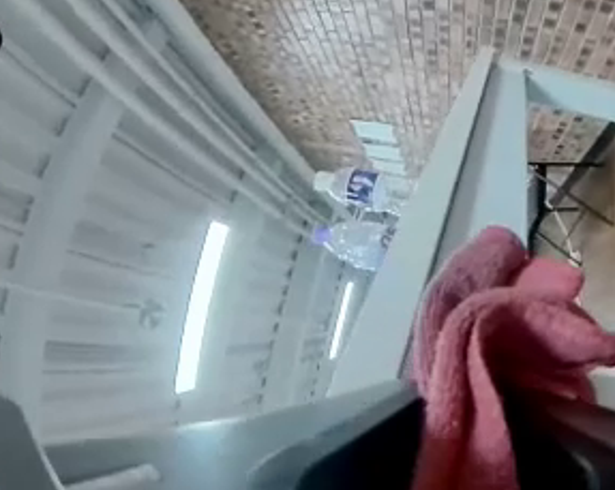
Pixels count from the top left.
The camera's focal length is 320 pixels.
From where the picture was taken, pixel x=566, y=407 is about 6.4 cm away.
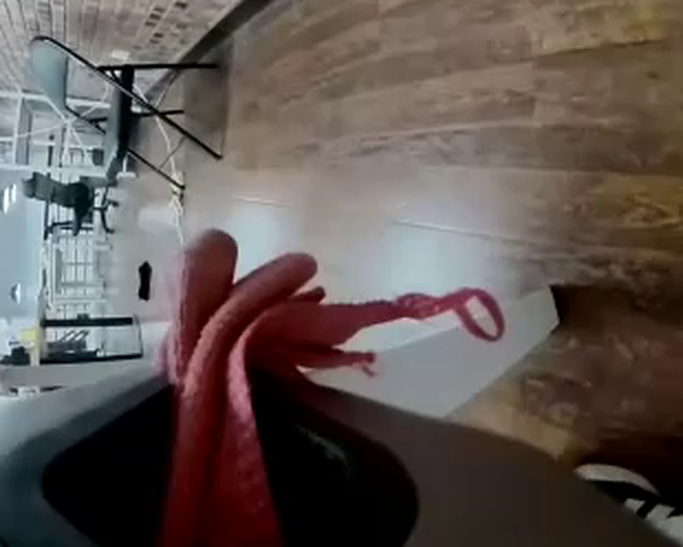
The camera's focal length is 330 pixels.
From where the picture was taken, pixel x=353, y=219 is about 73.6 cm away.
